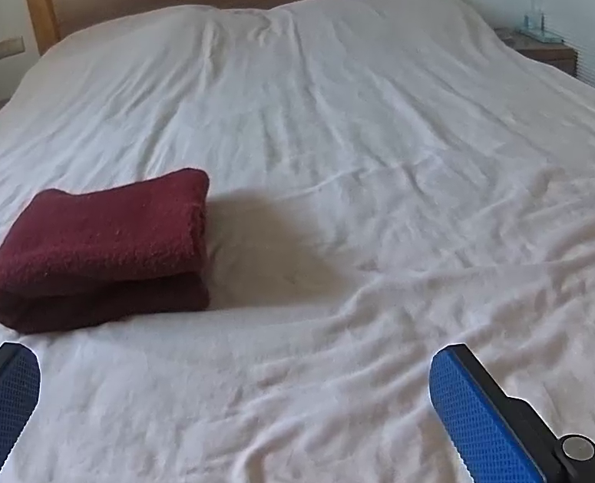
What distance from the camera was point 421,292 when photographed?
0.448 meters

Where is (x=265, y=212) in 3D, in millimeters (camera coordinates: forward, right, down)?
(603, -41, -37)

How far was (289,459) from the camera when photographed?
31.5 centimetres

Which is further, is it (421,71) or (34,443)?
(421,71)

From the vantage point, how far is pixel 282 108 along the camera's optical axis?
0.937 metres

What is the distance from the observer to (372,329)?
0.417 metres

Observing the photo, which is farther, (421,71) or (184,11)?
(184,11)

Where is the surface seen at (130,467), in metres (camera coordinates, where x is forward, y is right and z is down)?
(0.312, -0.120, 0.172)

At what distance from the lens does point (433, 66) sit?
3.647 ft

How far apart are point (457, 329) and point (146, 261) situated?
290 mm

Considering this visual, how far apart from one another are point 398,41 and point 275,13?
0.534 metres

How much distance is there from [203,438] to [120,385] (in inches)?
3.86

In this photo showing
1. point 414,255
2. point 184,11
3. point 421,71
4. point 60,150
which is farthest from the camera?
point 184,11

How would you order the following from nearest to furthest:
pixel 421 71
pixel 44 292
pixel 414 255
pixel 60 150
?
1. pixel 44 292
2. pixel 414 255
3. pixel 60 150
4. pixel 421 71

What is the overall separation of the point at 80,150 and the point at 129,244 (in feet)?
1.749

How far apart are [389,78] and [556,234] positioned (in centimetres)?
67.9

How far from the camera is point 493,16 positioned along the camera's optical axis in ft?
6.442

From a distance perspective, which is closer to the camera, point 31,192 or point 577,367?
point 577,367

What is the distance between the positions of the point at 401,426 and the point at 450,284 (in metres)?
0.170

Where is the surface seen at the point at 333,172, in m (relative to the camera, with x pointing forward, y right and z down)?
(0.675, 0.052, -0.098)

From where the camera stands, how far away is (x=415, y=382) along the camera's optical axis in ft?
1.186

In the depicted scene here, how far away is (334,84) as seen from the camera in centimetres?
105.4

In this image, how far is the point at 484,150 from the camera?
0.680 metres
